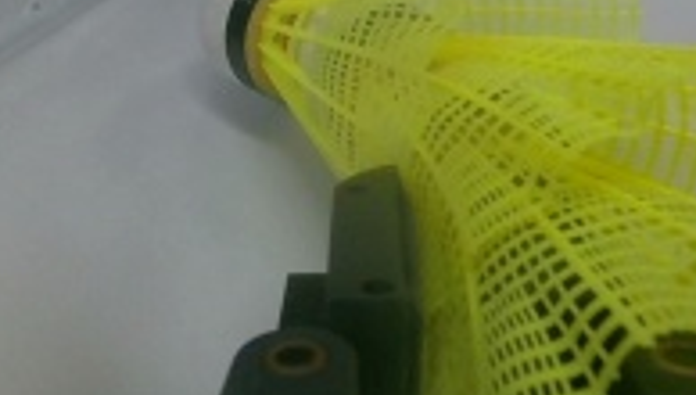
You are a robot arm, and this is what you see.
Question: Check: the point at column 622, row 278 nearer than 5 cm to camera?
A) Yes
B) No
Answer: B) No

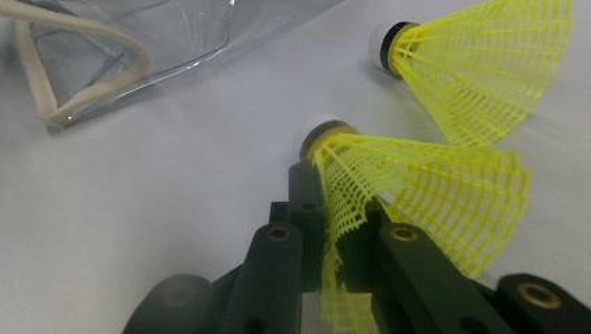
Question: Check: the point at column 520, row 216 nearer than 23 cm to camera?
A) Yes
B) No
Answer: A) Yes

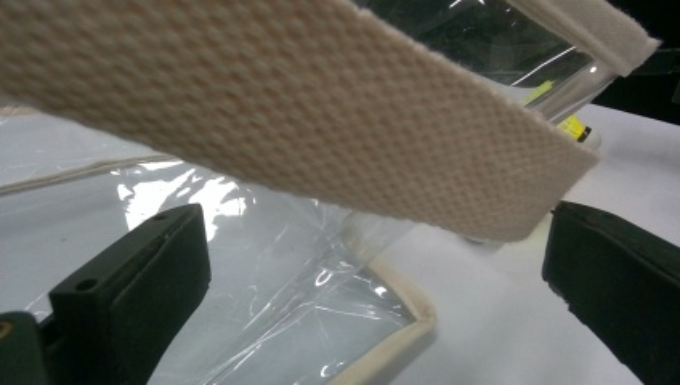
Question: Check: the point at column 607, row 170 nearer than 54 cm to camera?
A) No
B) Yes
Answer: B) Yes

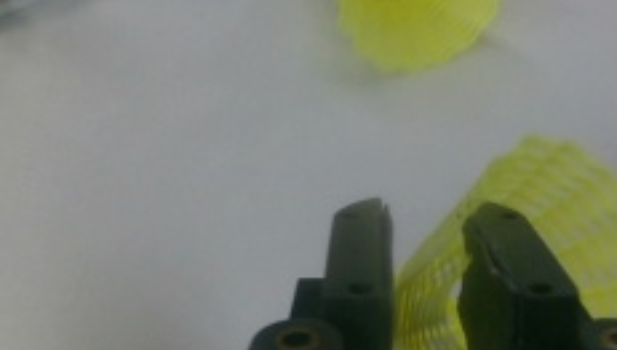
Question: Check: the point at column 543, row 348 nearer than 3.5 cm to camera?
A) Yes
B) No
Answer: B) No

